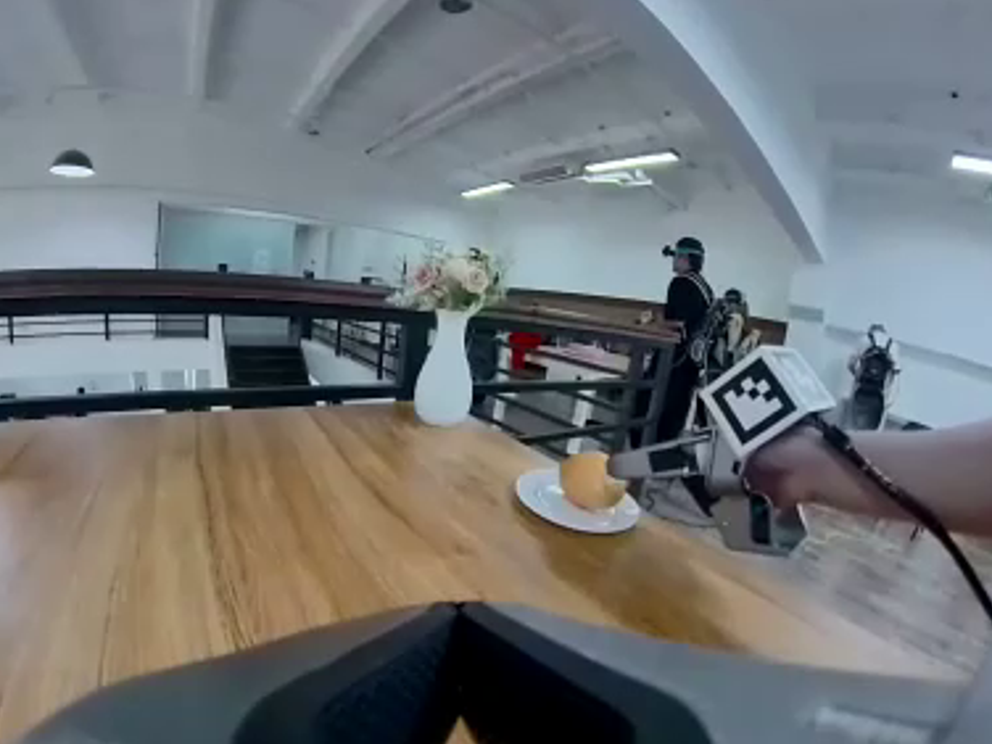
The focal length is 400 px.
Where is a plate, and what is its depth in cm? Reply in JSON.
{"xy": [536, 486], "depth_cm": 51.6}
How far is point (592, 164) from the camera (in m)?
4.32
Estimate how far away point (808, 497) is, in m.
0.26
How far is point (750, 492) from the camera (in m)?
0.29
